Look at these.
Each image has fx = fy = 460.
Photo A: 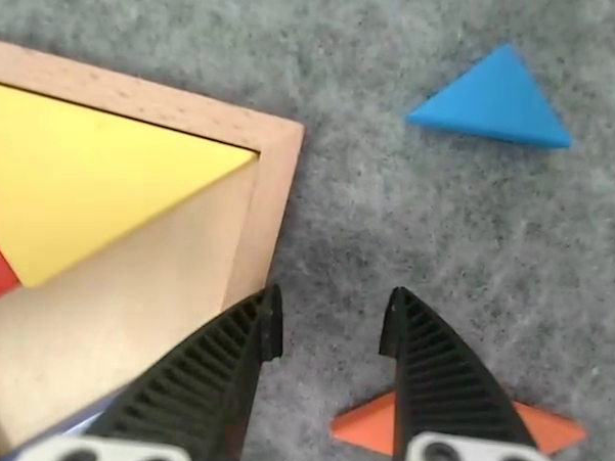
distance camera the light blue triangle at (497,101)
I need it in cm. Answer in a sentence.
The camera is separated from the light blue triangle at (497,101) by 13.0 cm.

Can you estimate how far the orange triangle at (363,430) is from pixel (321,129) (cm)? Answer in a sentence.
distance from pixel (321,129) to the orange triangle at (363,430) is roughly 8.9 cm

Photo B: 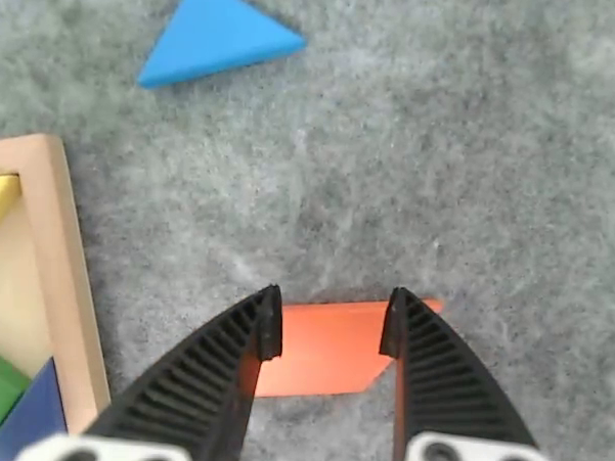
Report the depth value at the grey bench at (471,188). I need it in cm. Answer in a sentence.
From where the picture was taken, the grey bench at (471,188) is about 14.0 cm away.

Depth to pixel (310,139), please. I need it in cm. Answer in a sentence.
Pixel (310,139) sits 14.0 cm from the camera.

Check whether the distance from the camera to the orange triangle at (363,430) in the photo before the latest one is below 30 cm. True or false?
True

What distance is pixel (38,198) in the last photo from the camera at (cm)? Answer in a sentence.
The z-distance from the camera to pixel (38,198) in the last photo is 13.3 cm.

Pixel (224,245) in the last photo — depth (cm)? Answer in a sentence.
The estimated depth of pixel (224,245) in the last photo from the camera is 14.2 cm.

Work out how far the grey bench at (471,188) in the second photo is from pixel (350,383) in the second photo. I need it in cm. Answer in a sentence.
The grey bench at (471,188) in the second photo and pixel (350,383) in the second photo sit about 6.9 cm from each other.

